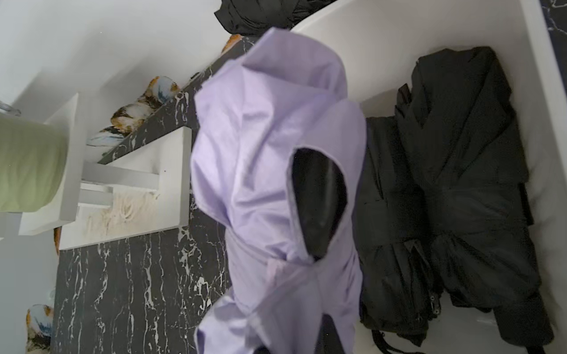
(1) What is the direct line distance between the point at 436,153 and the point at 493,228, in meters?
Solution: 0.055 m.
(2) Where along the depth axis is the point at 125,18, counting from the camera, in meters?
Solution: 0.440 m.
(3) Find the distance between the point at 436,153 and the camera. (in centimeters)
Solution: 19.2 cm.
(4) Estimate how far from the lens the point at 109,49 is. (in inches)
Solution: 19.2 in.
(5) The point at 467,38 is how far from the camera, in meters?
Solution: 0.186 m.
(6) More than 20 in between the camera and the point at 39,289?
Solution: Yes.
